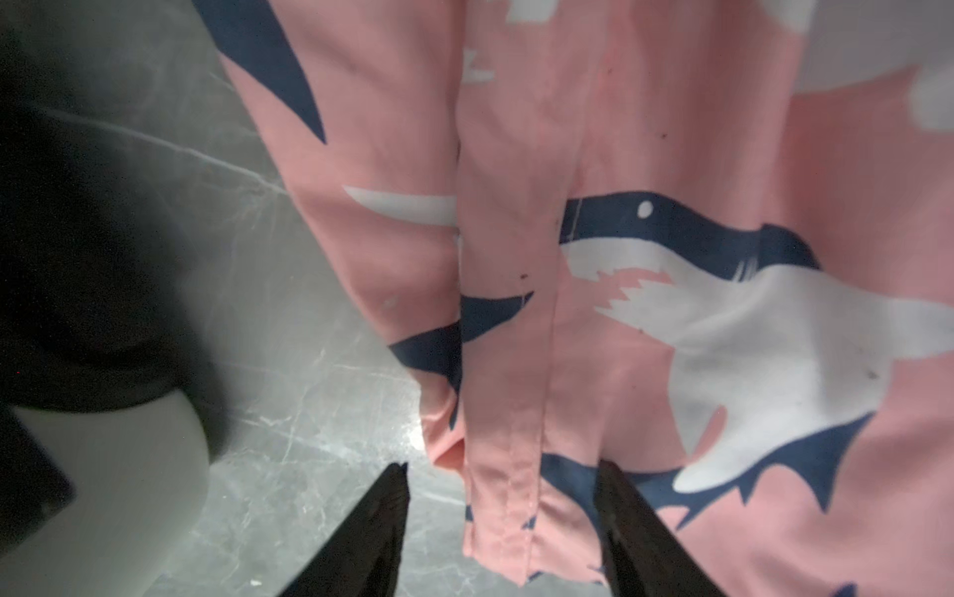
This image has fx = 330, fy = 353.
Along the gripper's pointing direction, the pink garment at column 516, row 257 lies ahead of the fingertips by 0.5in.
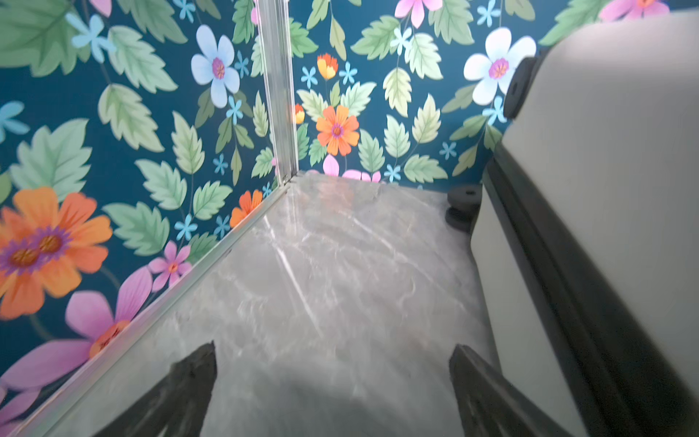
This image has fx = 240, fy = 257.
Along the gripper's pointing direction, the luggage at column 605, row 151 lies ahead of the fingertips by 2.4in.
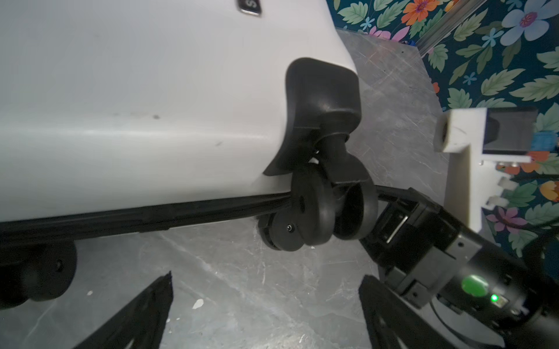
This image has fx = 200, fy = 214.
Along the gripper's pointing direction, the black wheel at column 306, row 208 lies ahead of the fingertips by 2.1in.
